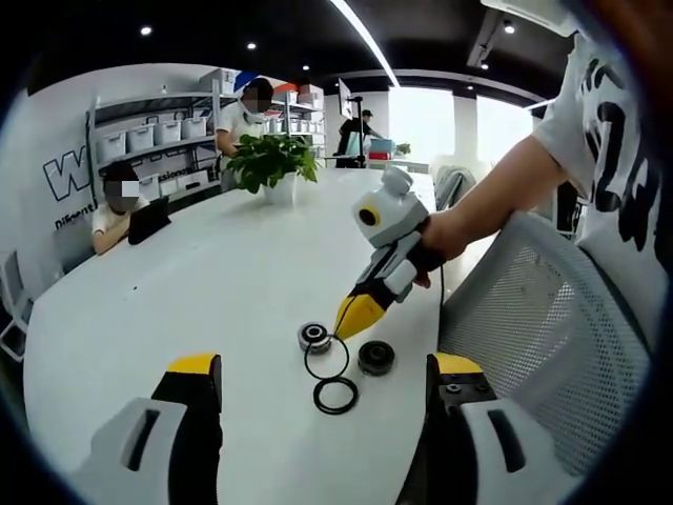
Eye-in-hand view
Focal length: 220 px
Pixel [190, 177] sits 209.2 centimetres from the camera.
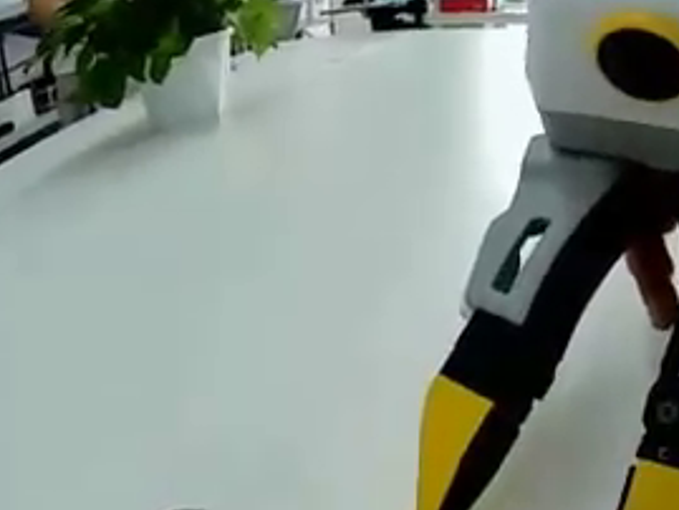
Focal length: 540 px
Pixel [571, 13] sits 10.7 centimetres from the camera.
